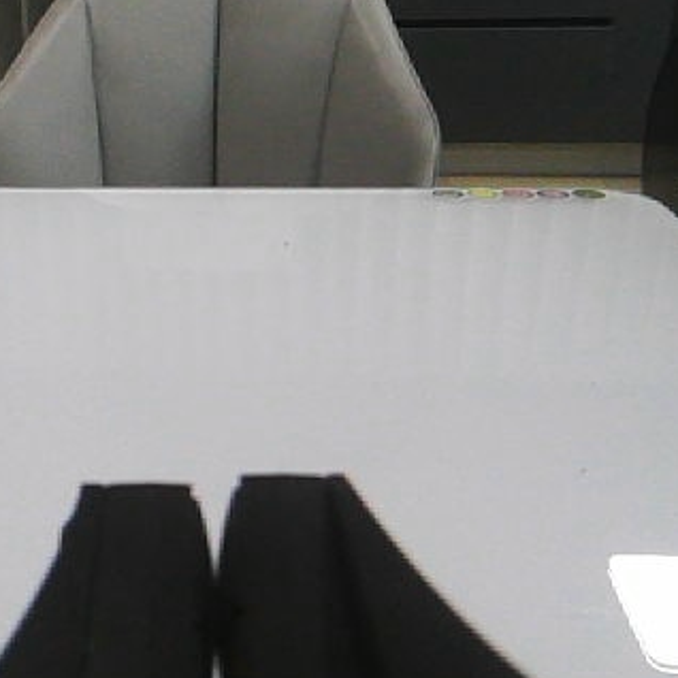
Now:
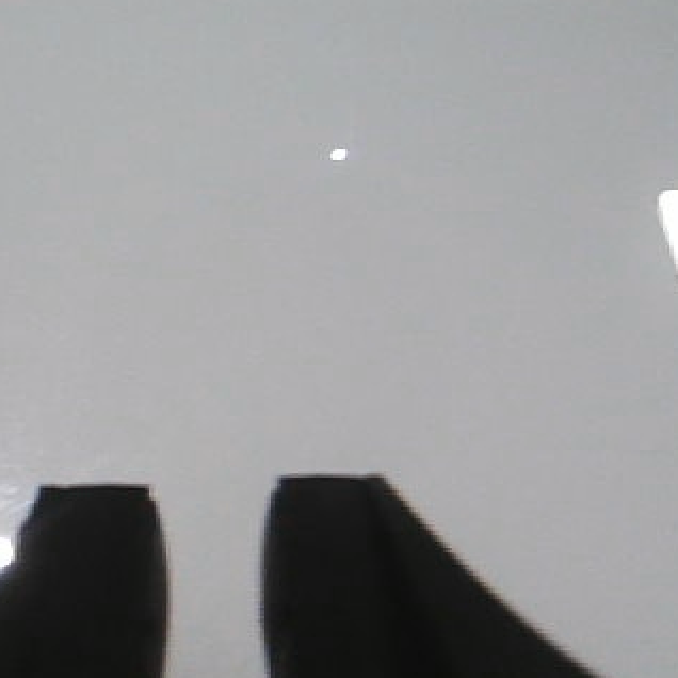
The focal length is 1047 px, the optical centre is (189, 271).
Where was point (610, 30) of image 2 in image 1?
[512, 295]
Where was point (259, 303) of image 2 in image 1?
hidden
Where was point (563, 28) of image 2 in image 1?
[470, 292]
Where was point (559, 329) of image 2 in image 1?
[478, 525]
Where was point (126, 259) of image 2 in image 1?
[54, 463]
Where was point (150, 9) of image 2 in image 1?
[92, 271]
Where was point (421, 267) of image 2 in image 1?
[343, 472]
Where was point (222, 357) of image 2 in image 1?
hidden
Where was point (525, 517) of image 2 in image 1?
out of view
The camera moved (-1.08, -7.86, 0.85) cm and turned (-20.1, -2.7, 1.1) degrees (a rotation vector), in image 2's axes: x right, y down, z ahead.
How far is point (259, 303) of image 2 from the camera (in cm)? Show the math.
In image 1: hidden, so can't triangulate
Depth by eye ≈ 46.5 cm
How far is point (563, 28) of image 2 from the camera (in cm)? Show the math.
In image 1: (470, 292)
Lens distortion: small
Without the rotation = (470, 292) rotated by (20.1, 2.7, -1.1) degrees = (539, -98)
Disparity in y = -98 − 28 = -126 px
Pixels from centre = -98 − 271 = -369 px
Depth = (focal length × move down − pixels from centre × move ahead) / disparity = (1047 × (-7.86) − (-369) × 0.85) / (-126) = (-8229.42 − (-313.65)) / (-126) = -7915.77 / (-126) = 62.8 cm
